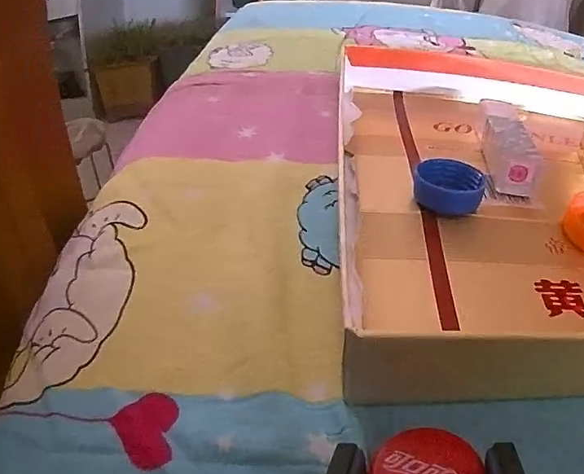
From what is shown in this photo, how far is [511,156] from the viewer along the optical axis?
0.676 ft

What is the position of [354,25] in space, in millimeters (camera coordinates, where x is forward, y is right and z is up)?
(461, 49, 209)

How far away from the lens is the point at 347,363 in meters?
0.126

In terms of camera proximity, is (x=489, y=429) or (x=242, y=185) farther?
(x=242, y=185)

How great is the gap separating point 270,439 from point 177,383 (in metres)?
0.035

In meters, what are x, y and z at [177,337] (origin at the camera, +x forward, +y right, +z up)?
(0.160, -0.039, -0.031)

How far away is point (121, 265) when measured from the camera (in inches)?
7.32

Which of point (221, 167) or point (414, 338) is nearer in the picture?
point (414, 338)

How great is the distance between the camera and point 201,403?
0.141 meters

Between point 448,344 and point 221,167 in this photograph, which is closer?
point 448,344

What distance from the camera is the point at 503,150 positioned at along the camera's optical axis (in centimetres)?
21.0

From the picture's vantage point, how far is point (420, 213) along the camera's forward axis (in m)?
0.205

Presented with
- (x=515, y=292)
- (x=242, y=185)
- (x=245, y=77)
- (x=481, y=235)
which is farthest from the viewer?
(x=245, y=77)

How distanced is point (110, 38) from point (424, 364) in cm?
198.7

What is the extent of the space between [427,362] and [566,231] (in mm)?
112

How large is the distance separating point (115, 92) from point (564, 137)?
175.9 cm

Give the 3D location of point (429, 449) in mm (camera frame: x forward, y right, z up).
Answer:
(109, 32, -51)

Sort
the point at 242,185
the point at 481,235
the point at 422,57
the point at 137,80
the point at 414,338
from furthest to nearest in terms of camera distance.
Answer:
1. the point at 137,80
2. the point at 422,57
3. the point at 242,185
4. the point at 481,235
5. the point at 414,338

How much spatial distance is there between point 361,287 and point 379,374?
0.051m

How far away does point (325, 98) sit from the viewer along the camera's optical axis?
0.308m

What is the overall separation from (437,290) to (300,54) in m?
0.272

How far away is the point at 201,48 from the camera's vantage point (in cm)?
168.5

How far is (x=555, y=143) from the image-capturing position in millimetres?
265
